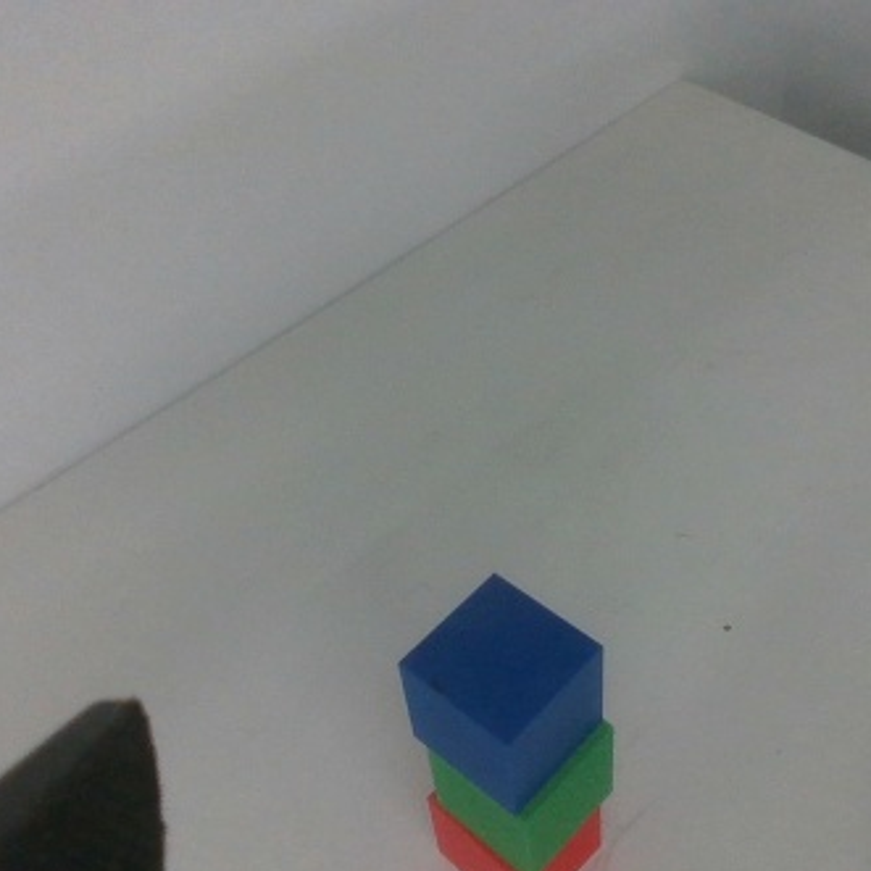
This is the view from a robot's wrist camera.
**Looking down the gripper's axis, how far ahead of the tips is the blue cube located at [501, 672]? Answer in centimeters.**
23.1 centimeters

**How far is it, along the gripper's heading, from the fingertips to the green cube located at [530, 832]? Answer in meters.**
0.240 meters

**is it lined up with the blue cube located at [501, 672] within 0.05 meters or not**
No

